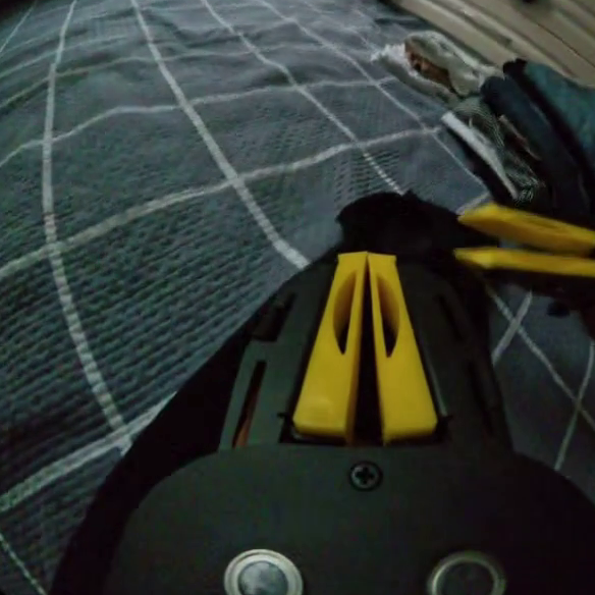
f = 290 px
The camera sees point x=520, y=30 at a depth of 62 cm.
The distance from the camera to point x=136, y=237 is 28 cm.
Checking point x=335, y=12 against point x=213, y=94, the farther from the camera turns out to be point x=335, y=12.
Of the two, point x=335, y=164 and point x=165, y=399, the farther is point x=335, y=164.
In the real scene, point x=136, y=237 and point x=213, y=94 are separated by 30 cm, point to point.
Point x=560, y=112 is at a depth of 28 cm.
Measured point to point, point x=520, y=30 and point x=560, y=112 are 101 cm apart.
